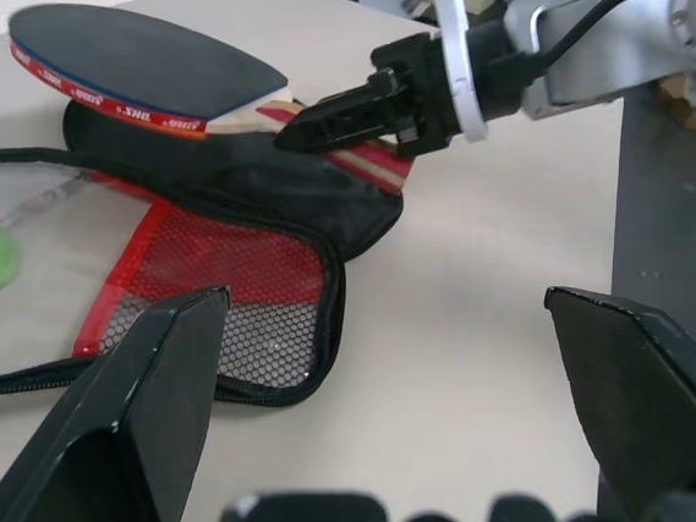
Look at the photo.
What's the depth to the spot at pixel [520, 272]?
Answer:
approximately 0.313 m
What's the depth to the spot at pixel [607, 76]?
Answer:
approximately 0.221 m
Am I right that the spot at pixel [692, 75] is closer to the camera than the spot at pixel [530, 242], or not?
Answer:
yep
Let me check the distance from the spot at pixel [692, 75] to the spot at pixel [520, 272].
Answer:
approximately 0.141 m
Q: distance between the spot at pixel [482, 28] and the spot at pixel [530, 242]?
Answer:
approximately 0.158 m
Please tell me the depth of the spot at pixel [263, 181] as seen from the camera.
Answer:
approximately 0.325 m
